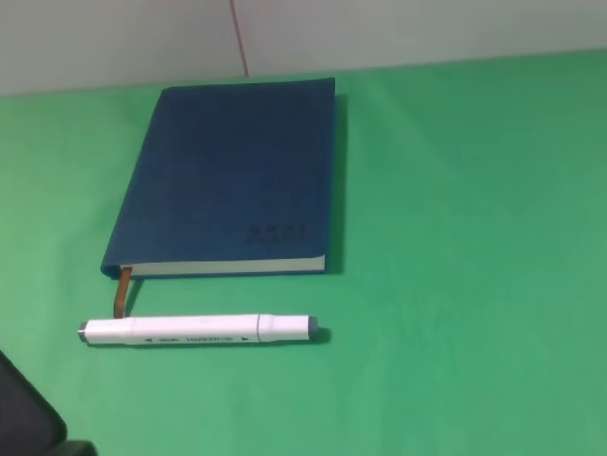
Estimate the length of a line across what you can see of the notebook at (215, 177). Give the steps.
True size: about 15.8 cm
Opposite edges: (130, 180), (332, 175)
Apparent size = sqrt((332 - 130)^2 + (180 - 175)^2) = 202 px
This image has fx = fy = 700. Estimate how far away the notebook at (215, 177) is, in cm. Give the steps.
Distance = focal length * true size / apparent size = 700 * 15.8 / 202 = 54.8 cm
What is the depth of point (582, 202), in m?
0.523
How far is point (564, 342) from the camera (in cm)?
43.9
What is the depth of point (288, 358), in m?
0.446
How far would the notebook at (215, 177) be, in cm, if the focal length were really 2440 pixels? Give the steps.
Distance = focal length * true size / apparent size = 2440 * 15.8 / 202 = 190.9 cm
